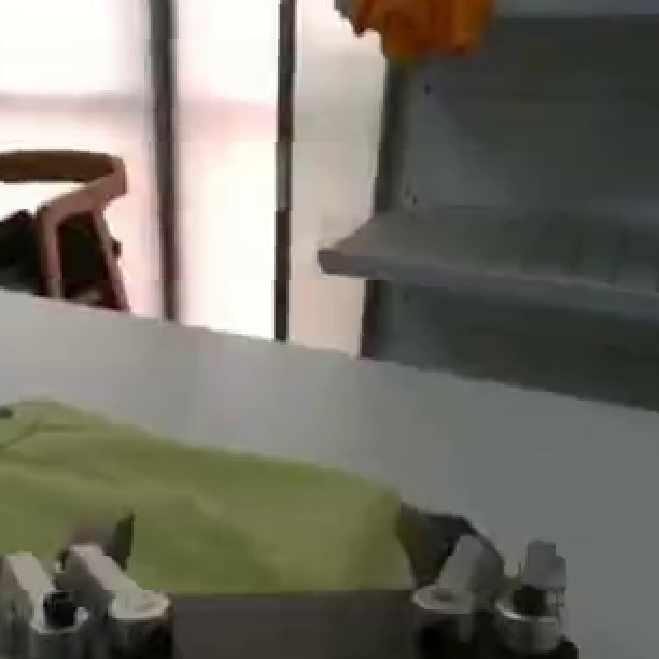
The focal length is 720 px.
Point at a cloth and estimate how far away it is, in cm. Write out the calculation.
Position in the image: (425, 7)
Opposite edges: (352, 16), (492, 16)
Size in the image = 492 − 352 = 140 px
True size ≈ 18.6 cm
Depth = focal length × true size / size in the image = 720 × 18.6 / 140 = 95.7 cm
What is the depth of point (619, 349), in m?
1.29
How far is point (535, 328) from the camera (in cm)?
135.0
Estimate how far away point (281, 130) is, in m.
0.97
